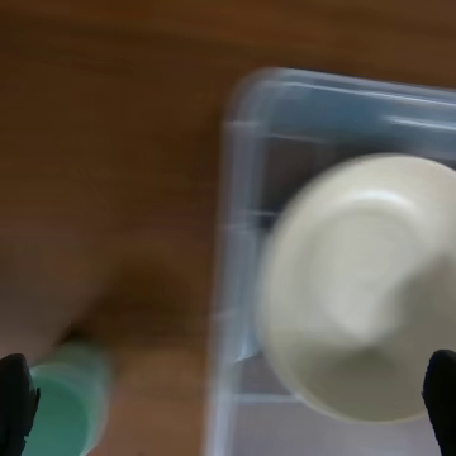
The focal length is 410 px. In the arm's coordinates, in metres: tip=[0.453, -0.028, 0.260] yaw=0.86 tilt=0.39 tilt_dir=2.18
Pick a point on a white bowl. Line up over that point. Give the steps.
White bowl: pixel (386, 279)
Going straight down, the gripper lands at: (203, 243)
Error right in the image ≈ 0.157 m
Error up in the image ≈ -0.029 m
Image right, in the arm's axes = (cos(yaw), sin(yaw)) = (cos(0.86), sin(0.86)) = (0.652, 0.758)
Image up, in the arm's axes = (-sin(yaw), cos(yaw)) = (-0.758, 0.652)
Move = error right × image right + error up × image up = 0.157 × (0.652, 0.758) + (-0.029) × (-0.758, 0.652) = (0.124, 0.100) m
Goal = tip + move = (0.453, -0.028) + (0.124, 0.100) = (0.577, 0.072) m
Distance to move = √(0.124² + 0.100²) = 0.159 m
Lined up to begin with (within 0.02 m)? 0.159 ≥ 0.02, so no
